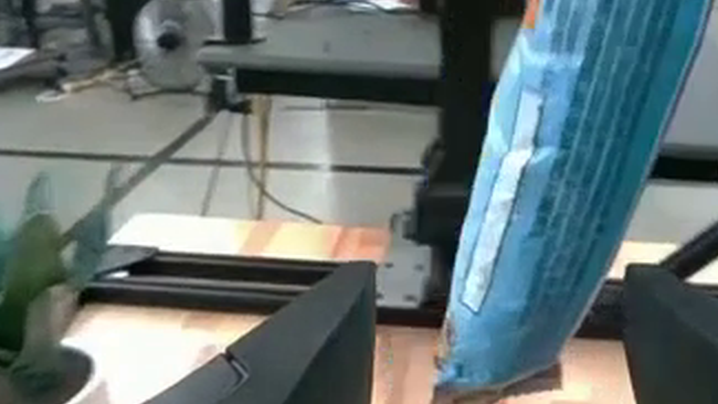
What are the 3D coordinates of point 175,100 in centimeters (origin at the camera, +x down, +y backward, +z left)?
(-53.8, -385.4, 95.1)

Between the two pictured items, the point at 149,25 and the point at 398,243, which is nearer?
the point at 398,243

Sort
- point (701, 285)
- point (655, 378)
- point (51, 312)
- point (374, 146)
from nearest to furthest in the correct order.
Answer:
point (655, 378)
point (51, 312)
point (701, 285)
point (374, 146)

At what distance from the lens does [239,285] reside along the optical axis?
72.6 centimetres

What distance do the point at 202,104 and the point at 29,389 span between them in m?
3.367

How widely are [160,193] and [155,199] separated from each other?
0.203 ft

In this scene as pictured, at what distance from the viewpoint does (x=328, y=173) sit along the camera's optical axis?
301.0cm

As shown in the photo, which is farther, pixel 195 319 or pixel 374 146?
pixel 374 146

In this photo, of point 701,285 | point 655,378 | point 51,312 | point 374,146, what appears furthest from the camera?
point 374,146

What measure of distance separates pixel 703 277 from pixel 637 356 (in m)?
0.678

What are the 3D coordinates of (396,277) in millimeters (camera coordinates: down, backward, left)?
(73, -708, -39)

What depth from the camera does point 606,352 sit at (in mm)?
617

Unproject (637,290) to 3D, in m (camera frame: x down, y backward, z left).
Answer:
(0.012, -0.096, -0.038)

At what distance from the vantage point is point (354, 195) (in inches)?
111.19

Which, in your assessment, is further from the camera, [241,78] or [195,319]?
[241,78]

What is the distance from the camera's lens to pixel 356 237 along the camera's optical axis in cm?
81.1

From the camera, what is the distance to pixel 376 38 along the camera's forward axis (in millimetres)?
1053

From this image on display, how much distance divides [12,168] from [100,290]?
8.920ft

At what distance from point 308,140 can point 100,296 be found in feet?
8.697

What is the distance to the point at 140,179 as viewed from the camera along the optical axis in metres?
2.995

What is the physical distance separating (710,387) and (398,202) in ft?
8.810

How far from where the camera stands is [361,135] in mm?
3386

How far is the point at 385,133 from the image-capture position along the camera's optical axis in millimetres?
3401
